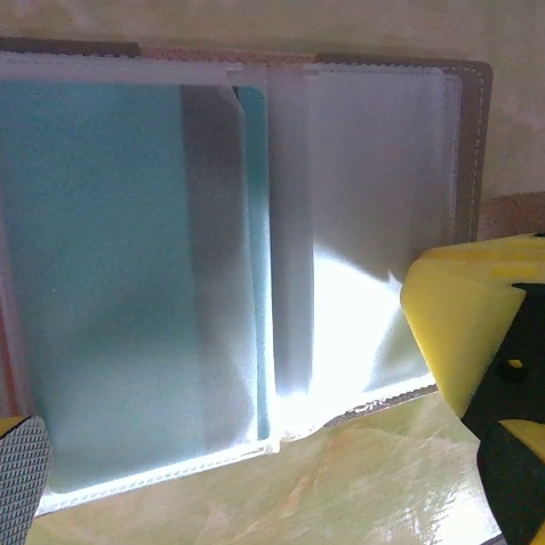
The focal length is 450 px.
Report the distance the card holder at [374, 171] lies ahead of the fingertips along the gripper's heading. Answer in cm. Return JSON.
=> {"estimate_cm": 5.1}
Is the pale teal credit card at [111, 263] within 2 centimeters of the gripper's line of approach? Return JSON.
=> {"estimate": false}
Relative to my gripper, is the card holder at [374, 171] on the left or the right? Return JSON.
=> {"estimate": "right"}
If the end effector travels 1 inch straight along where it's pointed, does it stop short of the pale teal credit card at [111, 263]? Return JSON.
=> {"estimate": false}
